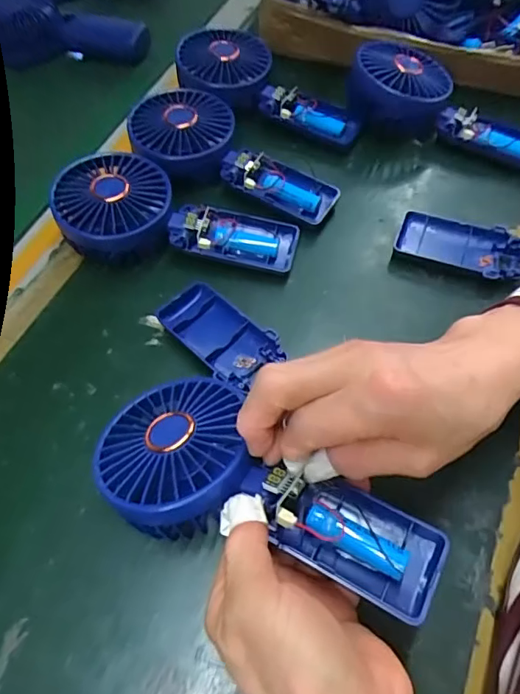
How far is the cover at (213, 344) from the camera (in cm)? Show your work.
Edge pixels: (161, 307), (249, 388)
Actual size ≈ 8.3 cm
Size in the image = sqrt((249 - 161)^2 + (388 - 307)^2) = 120 px
Focal length ≈ 510 px
Depth = focal length * actual size / size in the image = 510 * 8.3 / 120 = 35.3 cm
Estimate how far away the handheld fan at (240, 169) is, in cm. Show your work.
Edge pixels: (143, 99), (323, 223)
Actual size ≈ 18.1 cm
Size in the image = sqrt((323 - 143)^2 + (223 - 99)^2) = 219 px
Depth = focal length * actual size / size in the image = 510 * 18.1 / 219 = 42.2 cm
